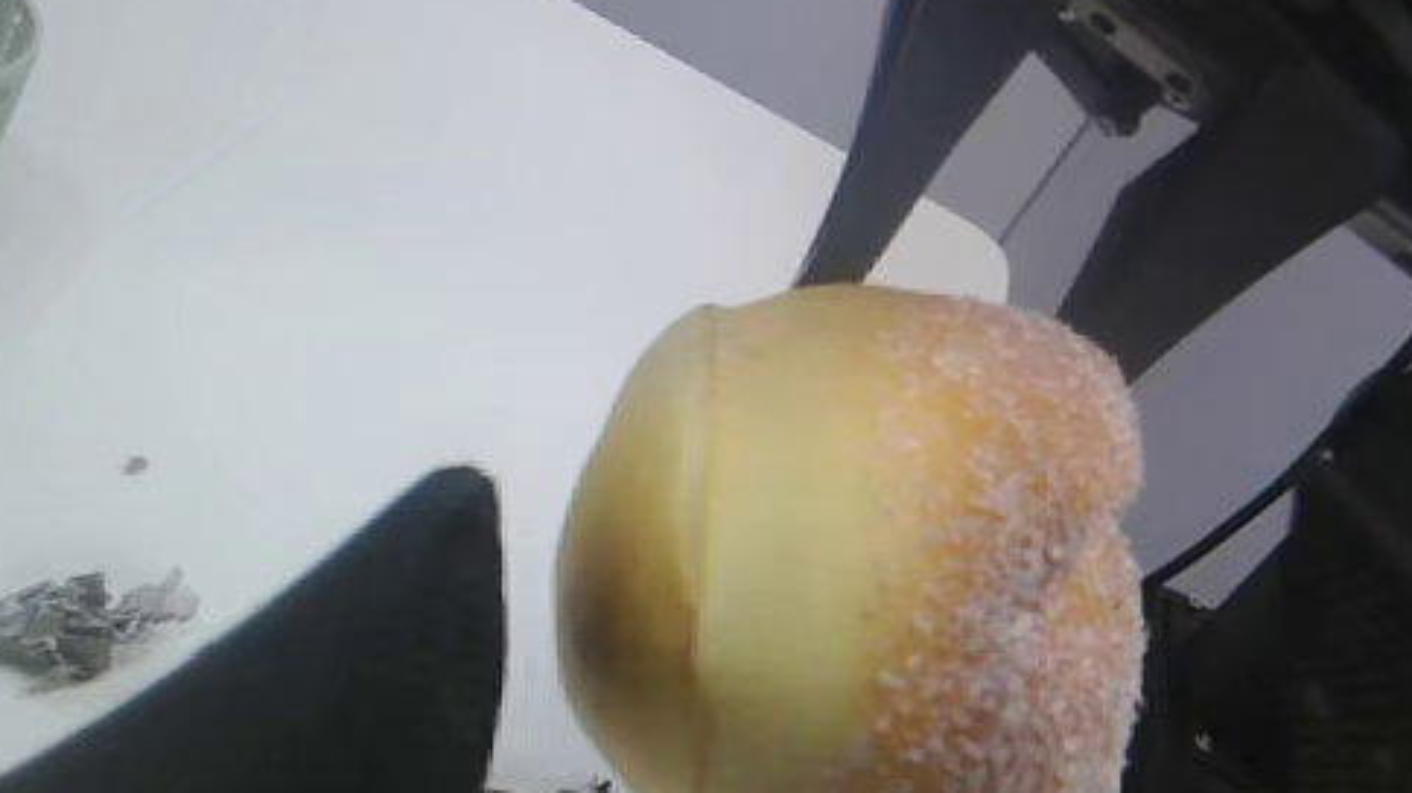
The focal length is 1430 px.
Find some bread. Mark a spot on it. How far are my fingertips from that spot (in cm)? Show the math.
Where the fingertips would meet: at (897, 566), depth ≈ 12.0 cm
Bread: at (850, 578), depth ≈ 10.6 cm
Forward = object depth - fingertip depth = 10.6 - 12.0 = -1.4 cm
Right of the fingertips ≈ -0.4 cm
Down from the fingertips ≈ -0.3 cm
Distance = √(forward² + right² + down²) = √((-1.4)² + (-0.4)² + (-0.3)²) = 1.5 cm
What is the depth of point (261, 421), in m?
0.460
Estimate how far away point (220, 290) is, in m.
0.494
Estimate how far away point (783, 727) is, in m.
0.104
